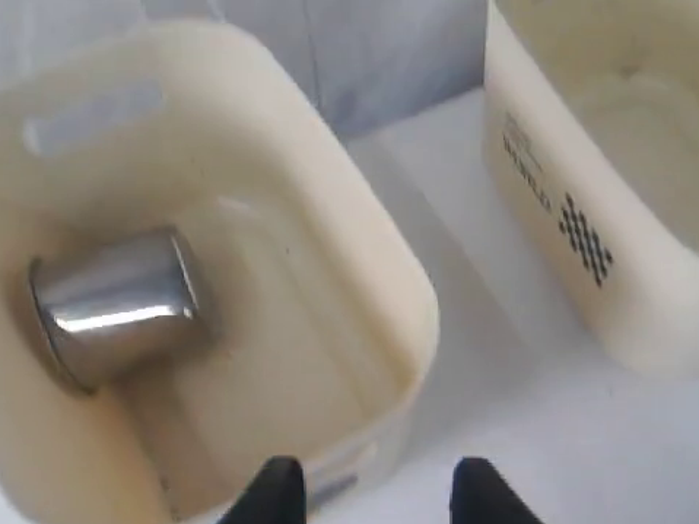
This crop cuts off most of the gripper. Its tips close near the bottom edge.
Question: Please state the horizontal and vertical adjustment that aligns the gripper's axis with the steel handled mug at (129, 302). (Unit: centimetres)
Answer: Move 12.7 centimetres left and 5.3 centimetres down.

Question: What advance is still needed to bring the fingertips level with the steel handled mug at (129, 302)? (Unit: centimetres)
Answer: Roughly 25.6 centimetres.

